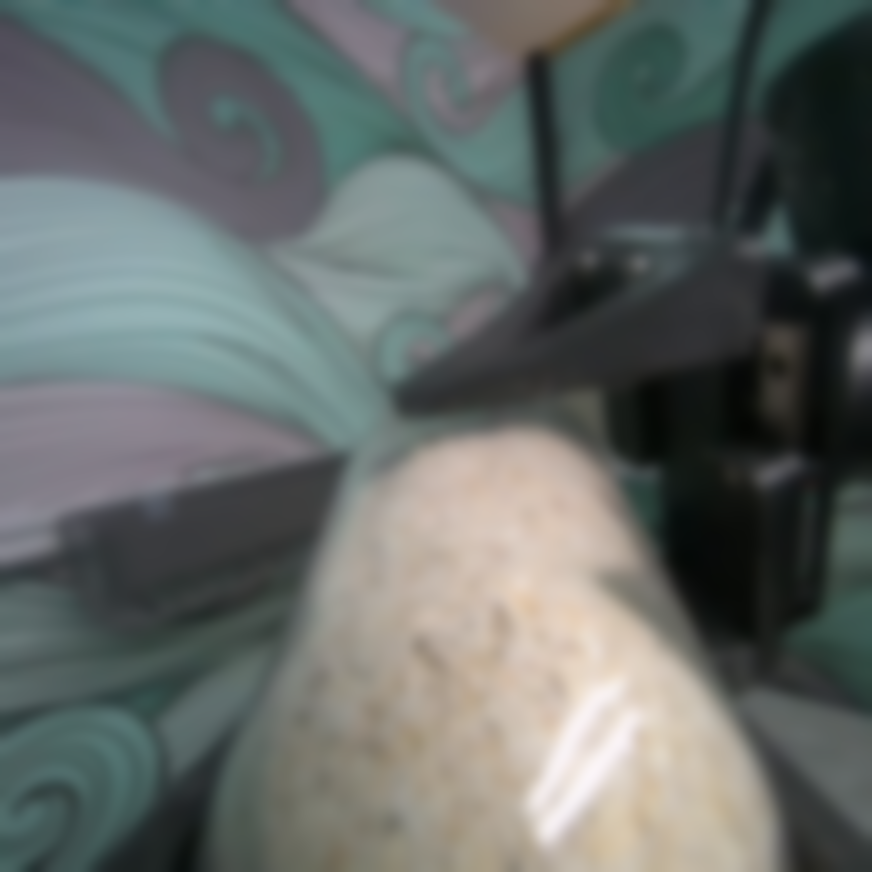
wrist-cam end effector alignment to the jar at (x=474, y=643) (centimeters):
left: 0.1, then up: 3.8
